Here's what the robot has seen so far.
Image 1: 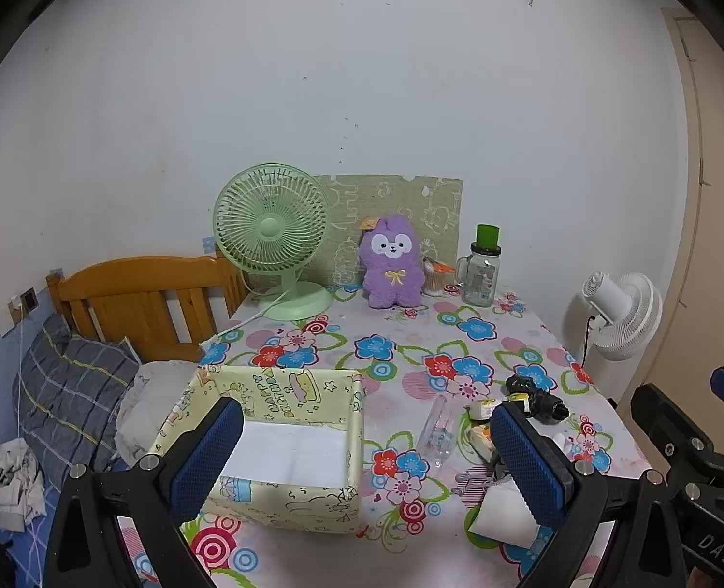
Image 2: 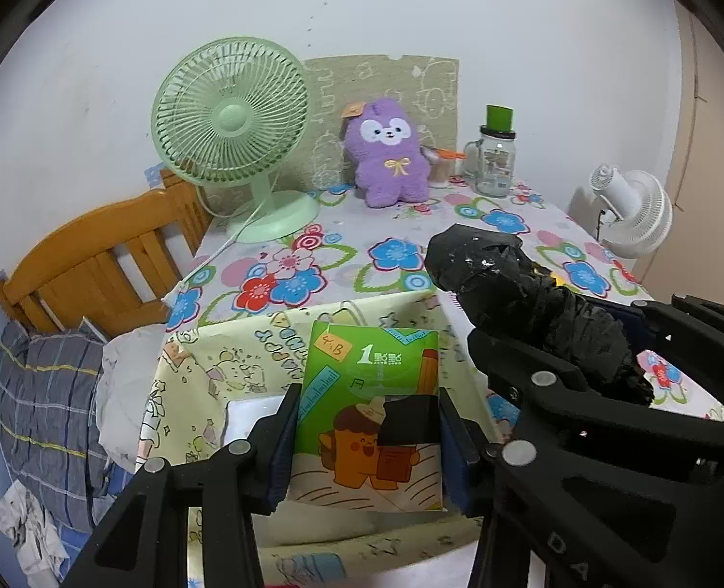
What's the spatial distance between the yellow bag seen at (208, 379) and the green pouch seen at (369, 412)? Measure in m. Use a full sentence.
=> Measured in 3D, the distance from the yellow bag seen at (208, 379) to the green pouch seen at (369, 412) is 0.172 metres.
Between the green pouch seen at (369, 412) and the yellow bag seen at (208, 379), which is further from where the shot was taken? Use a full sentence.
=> For the yellow bag seen at (208, 379) versus the green pouch seen at (369, 412), the deeper object is the yellow bag.
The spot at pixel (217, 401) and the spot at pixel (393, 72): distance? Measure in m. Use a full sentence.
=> The distance separating the spot at pixel (217, 401) and the spot at pixel (393, 72) is roughly 0.618 metres.
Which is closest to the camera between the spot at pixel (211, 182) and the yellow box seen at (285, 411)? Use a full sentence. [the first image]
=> Of the two, the spot at pixel (211, 182) and the yellow box seen at (285, 411), the one nearest the camera is the yellow box seen at (285, 411).
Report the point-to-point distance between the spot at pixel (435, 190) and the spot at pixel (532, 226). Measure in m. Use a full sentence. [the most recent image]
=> Measured in 3D, the distance from the spot at pixel (435, 190) to the spot at pixel (532, 226) is 0.209 metres.
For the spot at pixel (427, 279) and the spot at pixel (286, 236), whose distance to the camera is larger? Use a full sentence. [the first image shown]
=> Measured from the camera, the farther of the spot at pixel (427, 279) and the spot at pixel (286, 236) is the spot at pixel (427, 279).
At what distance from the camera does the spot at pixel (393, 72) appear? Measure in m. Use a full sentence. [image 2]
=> The camera sees the spot at pixel (393, 72) at a depth of 0.471 metres.
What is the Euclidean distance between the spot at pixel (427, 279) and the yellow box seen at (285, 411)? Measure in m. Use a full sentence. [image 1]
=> Going straight from the spot at pixel (427, 279) to the yellow box seen at (285, 411) covers 0.483 metres.
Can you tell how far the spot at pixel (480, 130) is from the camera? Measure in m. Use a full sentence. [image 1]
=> The spot at pixel (480, 130) has a depth from the camera of 0.624 metres.
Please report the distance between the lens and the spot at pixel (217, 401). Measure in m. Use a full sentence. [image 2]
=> Along the camera's viewing axis, the spot at pixel (217, 401) is 0.213 metres out.
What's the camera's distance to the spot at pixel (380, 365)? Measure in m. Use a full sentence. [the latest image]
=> Along the camera's viewing axis, the spot at pixel (380, 365) is 0.105 metres out.
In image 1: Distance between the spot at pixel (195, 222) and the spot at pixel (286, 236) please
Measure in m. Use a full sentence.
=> The real-world distance between the spot at pixel (195, 222) and the spot at pixel (286, 236) is approximately 0.382 metres.
